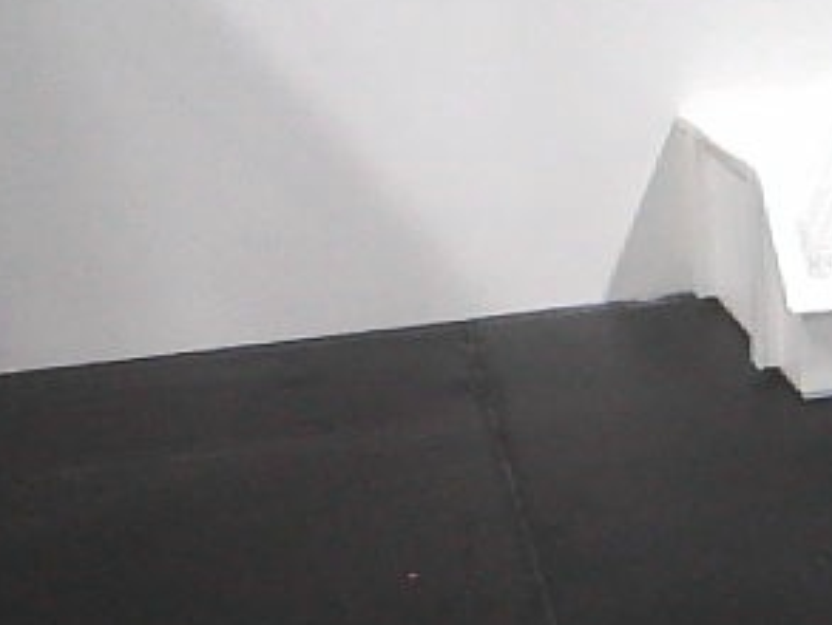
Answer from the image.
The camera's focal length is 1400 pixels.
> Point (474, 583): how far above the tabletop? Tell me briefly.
Measured up from the tabletop, point (474, 583) is at 0 centimetres.
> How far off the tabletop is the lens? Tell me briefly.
The lens's height over the tabletop is 26 centimetres.
